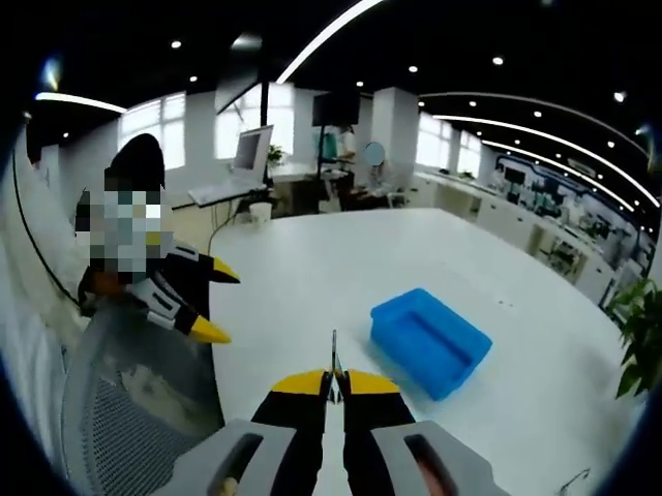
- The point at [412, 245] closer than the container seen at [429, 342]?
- no
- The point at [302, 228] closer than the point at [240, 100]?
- yes
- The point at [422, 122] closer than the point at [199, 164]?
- no
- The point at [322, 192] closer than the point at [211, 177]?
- yes
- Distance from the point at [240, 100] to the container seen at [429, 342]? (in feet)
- 15.2 feet
